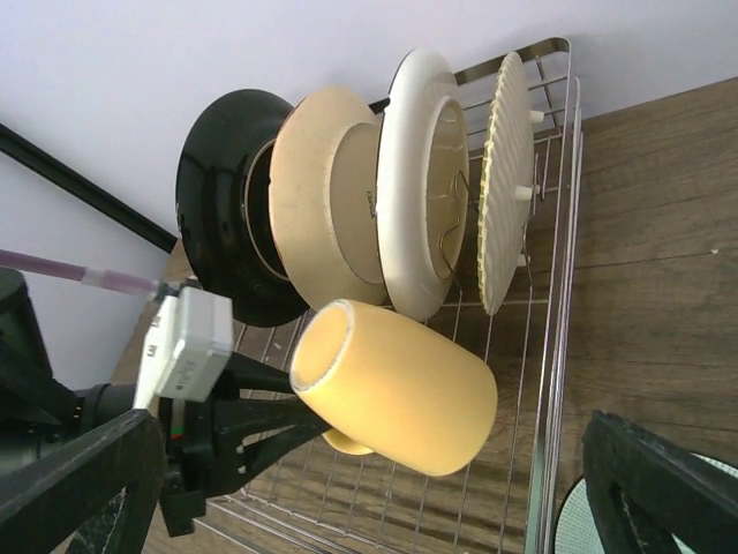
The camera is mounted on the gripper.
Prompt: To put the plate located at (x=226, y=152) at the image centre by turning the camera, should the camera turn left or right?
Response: Left.

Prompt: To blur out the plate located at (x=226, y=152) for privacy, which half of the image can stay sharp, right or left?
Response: Right.

